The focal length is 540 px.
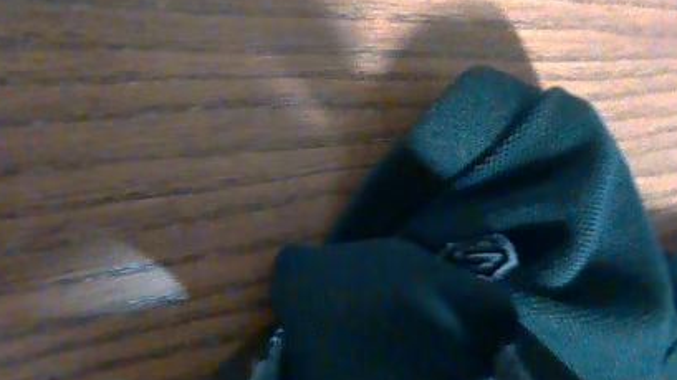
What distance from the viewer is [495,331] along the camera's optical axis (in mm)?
90

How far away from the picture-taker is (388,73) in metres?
0.109

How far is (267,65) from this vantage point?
97mm

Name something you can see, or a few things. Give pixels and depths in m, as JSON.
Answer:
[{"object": "black garment", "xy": [560, 190], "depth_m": 0.105}]

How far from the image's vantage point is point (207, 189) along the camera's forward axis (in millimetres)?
96

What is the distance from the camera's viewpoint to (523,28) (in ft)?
0.410

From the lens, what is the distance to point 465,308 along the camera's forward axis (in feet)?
0.298

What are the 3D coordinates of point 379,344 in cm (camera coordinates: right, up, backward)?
(0.7, -2.6, -9.1)

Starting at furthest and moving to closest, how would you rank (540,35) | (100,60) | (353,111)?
(540,35), (353,111), (100,60)

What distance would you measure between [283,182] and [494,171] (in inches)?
1.65

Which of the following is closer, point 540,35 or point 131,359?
point 131,359

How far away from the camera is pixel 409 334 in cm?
9.1

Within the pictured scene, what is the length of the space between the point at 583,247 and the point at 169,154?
8.0 cm

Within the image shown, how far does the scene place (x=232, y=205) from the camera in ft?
0.324

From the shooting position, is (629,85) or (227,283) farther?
(629,85)

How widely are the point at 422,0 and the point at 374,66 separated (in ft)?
0.060

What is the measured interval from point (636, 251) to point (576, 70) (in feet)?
0.171

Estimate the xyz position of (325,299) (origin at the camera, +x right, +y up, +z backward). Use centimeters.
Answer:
(-0.2, -1.9, -9.5)
